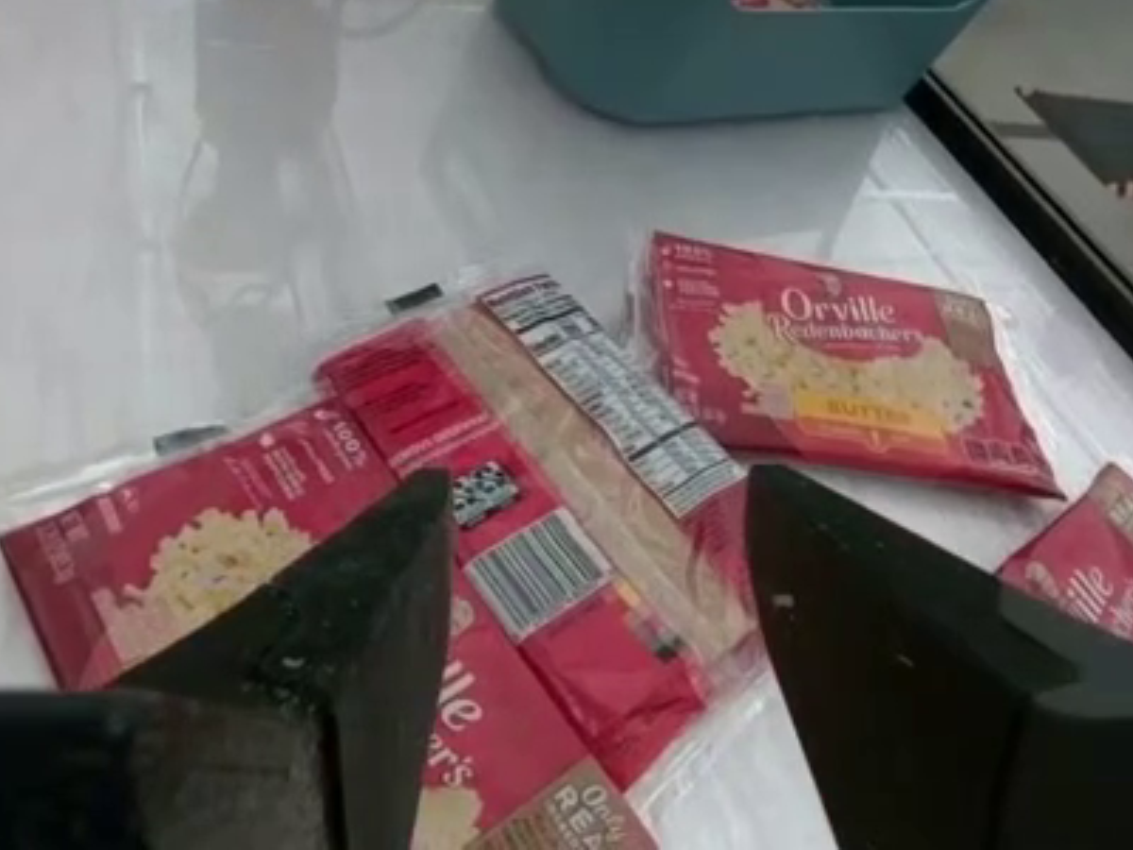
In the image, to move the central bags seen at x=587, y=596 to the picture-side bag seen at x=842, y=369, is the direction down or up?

up

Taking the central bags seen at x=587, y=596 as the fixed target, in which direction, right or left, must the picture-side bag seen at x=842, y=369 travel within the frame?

left

